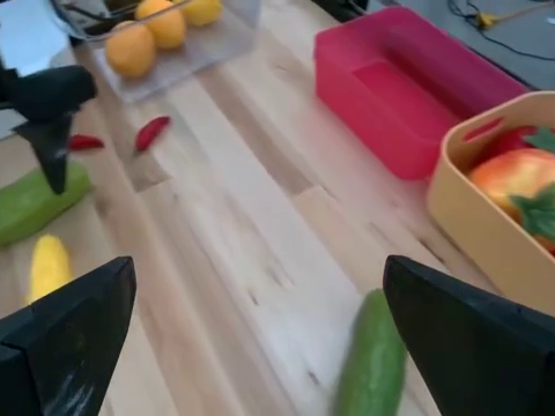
Homework: given the wrist camera view, must the robot's hand move up or down to point directly at the yellow bin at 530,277?
Down
For alignment with the green vegetable at 371,385, how much vertical motion in the tool frame does the gripper need?
Down: 138mm
Does reaching the small red chili at 149,132 mean moving the hand left or right?
Left
What forward advance puts the fingertips level with the small red chili at 149,132?
329mm
